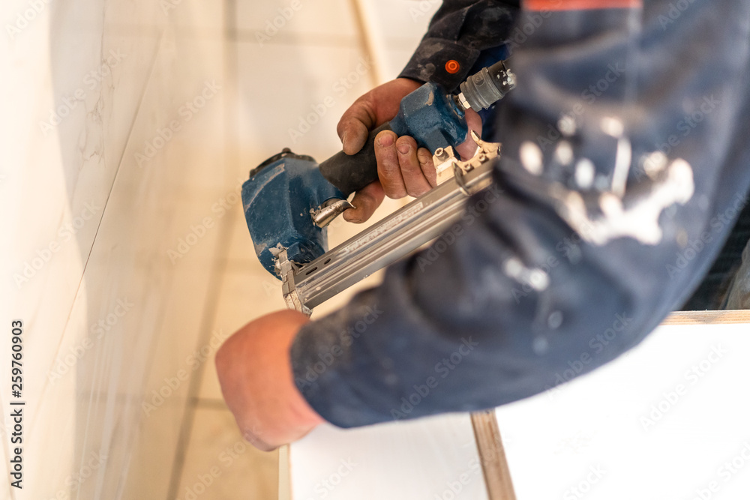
- the blue nail gun body span: 25.6 centimetres.
- the jacket cuff near 438,62 depth value: 56.4 centimetres.
- the black rubber grip handle real width: 3.7 centimetres.
- the black rubber grip handle camera distance: 54.0 centimetres.
- distance camera to the blue nail gun body: 54.2 centimetres.
